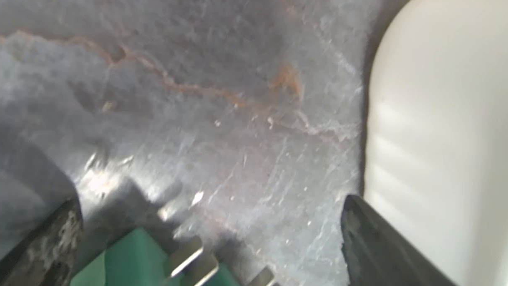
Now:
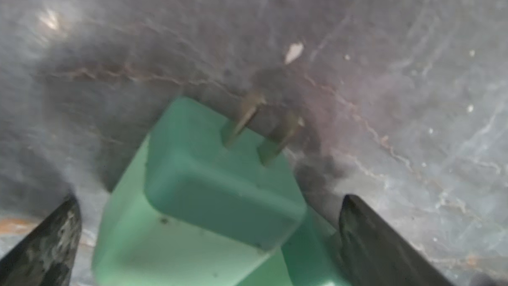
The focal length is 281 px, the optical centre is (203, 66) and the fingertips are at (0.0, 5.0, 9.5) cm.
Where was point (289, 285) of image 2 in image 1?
out of view
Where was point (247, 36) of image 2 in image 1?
[166, 190]
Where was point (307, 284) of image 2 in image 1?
out of view
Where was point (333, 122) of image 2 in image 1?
[223, 243]
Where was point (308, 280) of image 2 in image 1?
out of view
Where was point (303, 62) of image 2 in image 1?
[203, 204]
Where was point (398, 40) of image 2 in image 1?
[262, 185]
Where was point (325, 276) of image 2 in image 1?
out of view
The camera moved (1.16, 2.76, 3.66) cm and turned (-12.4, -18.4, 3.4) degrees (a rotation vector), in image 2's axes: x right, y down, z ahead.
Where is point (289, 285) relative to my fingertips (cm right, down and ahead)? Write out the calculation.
In image 1: out of view, so can't triangulate
Depth: about 8.7 cm
Right of the camera: about 2.6 cm
Down from the camera: about 6.3 cm
From the fingertips = (right, down, depth) - fingertips = (2.6, 6.3, 8.7) - (0.0, 5.0, 9.5) = (2.6, 1.3, -0.8) cm
Between the fingers? maybe
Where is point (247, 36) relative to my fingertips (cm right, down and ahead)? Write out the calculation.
In image 1: (166, 190)
Lens distortion: small, but non-square pixels can throw off triangulation
Depth: about 7.6 cm
Right of the camera = (x - centre x) * depth / focal length = (247 - 203) * 7.6 / 281 = 1.2 cm
Down from the camera = (y - centre y) * depth / focal length = (36 - 66) * 7.6 / 281 = -0.8 cm
From the fingertips = (right, down, depth) - fingertips = (1.2, -0.8, 7.6) - (0.0, 5.0, 9.5) = (1.2, -5.8, -1.9) cm
Between the fingers? no
